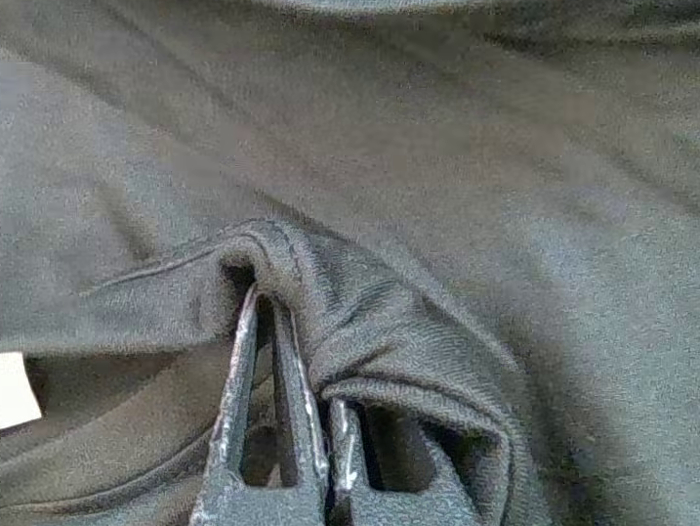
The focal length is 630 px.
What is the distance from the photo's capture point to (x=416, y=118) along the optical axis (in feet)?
0.450

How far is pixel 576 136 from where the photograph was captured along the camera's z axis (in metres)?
0.133

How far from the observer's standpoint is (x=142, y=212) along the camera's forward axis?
139 mm

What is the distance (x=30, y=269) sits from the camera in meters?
0.141

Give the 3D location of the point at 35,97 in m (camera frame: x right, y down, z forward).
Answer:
(-0.079, -0.042, 0.150)

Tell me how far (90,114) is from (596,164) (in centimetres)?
11.3

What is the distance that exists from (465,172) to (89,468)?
102 mm

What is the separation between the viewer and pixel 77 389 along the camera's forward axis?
13.1cm

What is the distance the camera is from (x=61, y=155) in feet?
0.479

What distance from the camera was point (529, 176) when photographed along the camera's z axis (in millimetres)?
134

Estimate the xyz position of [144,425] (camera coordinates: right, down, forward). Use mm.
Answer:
(-44, 35, 129)

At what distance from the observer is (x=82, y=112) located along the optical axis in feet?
0.485

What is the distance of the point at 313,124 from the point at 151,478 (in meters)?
0.084

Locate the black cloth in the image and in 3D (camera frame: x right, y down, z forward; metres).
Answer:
[504, 132], at (0.031, -0.026, 0.135)

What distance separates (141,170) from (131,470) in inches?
2.67
